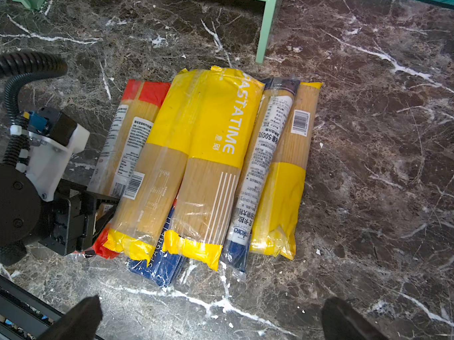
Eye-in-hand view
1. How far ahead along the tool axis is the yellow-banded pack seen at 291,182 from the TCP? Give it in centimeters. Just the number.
22.0
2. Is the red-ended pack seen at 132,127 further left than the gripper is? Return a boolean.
True
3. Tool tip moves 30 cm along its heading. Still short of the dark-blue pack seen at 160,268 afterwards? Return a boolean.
False
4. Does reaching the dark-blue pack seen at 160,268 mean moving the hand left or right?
left
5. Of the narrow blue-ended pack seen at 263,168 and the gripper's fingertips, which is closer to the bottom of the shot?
The gripper's fingertips
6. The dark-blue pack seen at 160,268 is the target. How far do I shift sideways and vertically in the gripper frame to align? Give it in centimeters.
left by 6.5 / down by 15.0
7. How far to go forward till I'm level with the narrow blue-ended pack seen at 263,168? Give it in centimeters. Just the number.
22.1
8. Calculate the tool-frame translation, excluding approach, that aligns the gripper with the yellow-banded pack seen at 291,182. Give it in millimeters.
right by 118 / down by 57
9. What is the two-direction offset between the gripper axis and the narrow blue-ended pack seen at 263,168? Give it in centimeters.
right by 7.6 / down by 3.7
